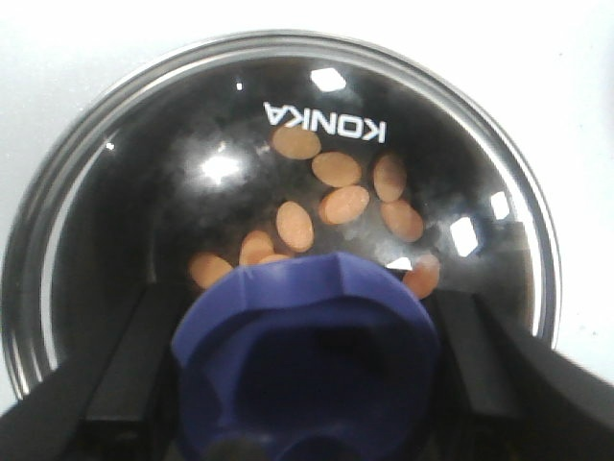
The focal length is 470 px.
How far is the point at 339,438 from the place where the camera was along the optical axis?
9.3 centimetres

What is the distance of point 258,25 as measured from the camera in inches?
9.00

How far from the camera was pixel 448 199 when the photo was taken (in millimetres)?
192

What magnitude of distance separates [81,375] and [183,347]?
1.8cm

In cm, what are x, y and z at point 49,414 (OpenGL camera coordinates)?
(-3.7, -2.9, -6.7)

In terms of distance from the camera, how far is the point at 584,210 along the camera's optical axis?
258 millimetres

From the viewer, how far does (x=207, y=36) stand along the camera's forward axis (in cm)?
22.7

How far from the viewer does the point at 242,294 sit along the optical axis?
8.7 centimetres

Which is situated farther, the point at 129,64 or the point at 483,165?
the point at 129,64

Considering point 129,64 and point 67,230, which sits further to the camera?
point 129,64

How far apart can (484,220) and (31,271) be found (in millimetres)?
165

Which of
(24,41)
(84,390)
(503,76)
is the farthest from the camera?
(503,76)

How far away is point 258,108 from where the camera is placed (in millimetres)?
180

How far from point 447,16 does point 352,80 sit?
94 mm

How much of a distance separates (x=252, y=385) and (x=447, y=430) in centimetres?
3.7

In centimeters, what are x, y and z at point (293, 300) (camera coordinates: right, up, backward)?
(-0.3, -1.7, -8.7)

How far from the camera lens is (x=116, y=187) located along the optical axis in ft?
0.56

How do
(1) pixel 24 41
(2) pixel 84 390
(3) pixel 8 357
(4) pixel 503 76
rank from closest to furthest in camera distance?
(2) pixel 84 390 < (3) pixel 8 357 < (1) pixel 24 41 < (4) pixel 503 76

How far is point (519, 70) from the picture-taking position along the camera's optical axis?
24.6 centimetres

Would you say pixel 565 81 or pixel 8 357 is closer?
pixel 8 357

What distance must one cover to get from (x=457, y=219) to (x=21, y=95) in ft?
0.67

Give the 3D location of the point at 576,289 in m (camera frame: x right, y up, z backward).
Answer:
(0.148, -0.044, -0.262)
